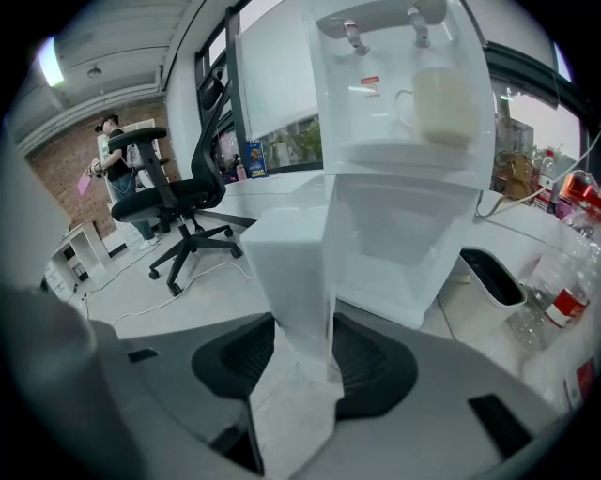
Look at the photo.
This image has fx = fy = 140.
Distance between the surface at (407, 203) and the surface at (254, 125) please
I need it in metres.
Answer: 1.474
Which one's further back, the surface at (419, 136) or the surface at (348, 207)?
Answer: surface at (348, 207)
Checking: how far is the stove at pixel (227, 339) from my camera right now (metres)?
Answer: Not in view
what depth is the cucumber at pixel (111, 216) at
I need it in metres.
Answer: Not in this picture
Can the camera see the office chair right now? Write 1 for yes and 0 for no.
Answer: 1
